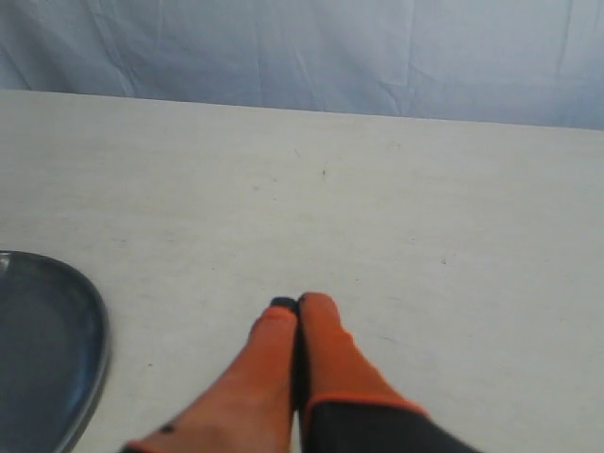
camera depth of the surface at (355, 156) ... 532 mm
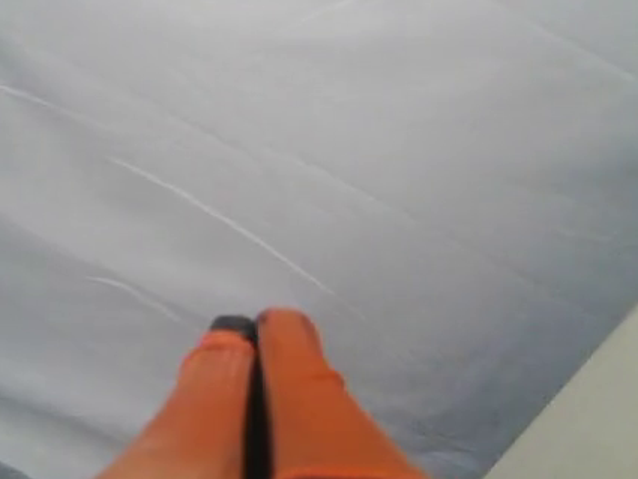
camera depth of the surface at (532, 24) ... 705 mm
